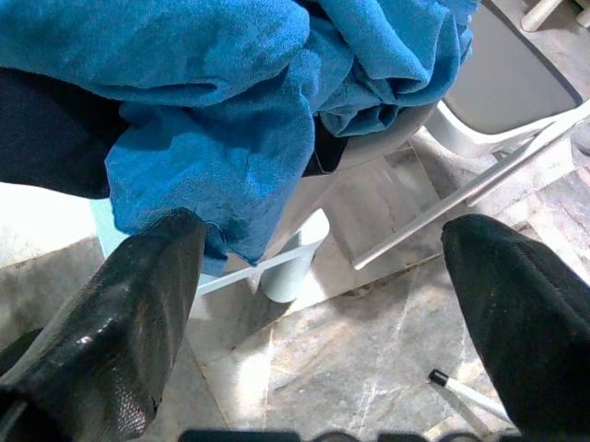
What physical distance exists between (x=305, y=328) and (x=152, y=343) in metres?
0.673

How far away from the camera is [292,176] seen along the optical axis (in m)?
0.127

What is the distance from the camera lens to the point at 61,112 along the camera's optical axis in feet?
0.401

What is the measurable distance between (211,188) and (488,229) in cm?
7.8

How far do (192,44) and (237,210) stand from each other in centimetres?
5.6

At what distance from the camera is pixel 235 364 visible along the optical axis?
0.656 m

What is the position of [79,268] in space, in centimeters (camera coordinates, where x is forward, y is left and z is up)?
(67.4, 39.0, -9.3)

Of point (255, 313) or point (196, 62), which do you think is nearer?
point (196, 62)

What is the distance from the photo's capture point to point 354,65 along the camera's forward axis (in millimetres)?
141

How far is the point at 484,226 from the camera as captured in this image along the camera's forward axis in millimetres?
86

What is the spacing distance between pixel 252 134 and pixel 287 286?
1.882 ft

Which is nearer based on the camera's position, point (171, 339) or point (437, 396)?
point (171, 339)

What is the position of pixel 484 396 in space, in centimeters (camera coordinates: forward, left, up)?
(66.7, -33.9, -32.1)

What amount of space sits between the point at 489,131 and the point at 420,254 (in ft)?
1.359

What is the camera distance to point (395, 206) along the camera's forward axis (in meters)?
0.893

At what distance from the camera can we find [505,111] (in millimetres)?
521

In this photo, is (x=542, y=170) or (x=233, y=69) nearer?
(x=233, y=69)

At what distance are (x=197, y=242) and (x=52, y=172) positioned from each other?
7.6 centimetres

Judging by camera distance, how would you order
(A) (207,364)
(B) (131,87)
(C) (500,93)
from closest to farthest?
(B) (131,87) < (C) (500,93) < (A) (207,364)

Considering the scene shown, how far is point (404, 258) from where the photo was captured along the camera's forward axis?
2.742ft

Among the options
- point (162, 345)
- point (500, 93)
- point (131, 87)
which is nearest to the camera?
point (162, 345)

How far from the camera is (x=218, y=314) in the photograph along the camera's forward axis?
687mm

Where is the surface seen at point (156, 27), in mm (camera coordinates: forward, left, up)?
(82, 31, 42)
